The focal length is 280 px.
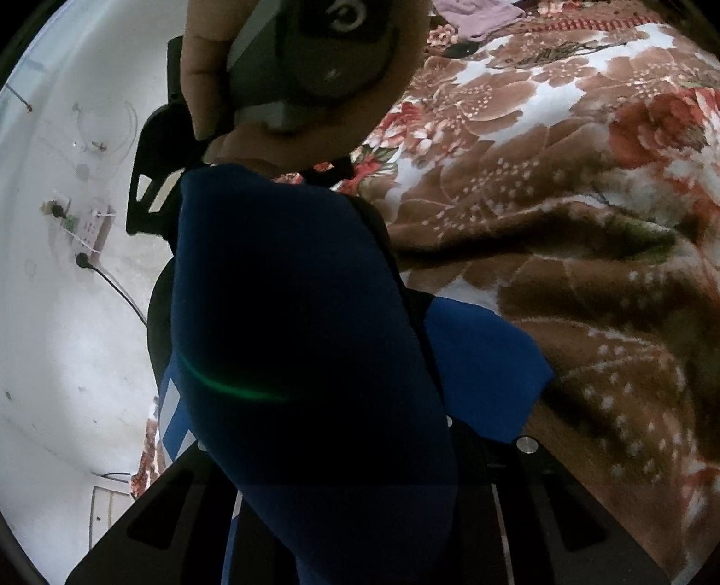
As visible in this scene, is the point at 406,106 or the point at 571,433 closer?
the point at 571,433

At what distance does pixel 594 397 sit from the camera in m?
0.08

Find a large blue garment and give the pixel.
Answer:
(307,344)

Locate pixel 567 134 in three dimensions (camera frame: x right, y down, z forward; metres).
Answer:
(0.156, -0.121, 0.146)

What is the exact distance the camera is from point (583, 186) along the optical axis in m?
0.12

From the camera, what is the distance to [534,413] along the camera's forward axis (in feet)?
0.32

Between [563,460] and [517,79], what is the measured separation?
0.39 metres

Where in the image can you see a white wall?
[63, 317]

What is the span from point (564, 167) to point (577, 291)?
0.271ft

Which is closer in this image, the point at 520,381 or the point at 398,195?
the point at 520,381

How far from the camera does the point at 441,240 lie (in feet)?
0.62

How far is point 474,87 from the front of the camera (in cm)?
29.4

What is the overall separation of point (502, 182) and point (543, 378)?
146 mm

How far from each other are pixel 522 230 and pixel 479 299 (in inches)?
1.90

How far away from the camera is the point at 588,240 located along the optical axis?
4.19 inches

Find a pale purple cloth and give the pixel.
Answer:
[473, 13]

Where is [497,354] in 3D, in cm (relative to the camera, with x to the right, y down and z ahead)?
(5.0, 2.2, 9.2)

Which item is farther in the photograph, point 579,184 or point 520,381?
point 579,184

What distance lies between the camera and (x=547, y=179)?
13.6 centimetres

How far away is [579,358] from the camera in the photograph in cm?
9.1
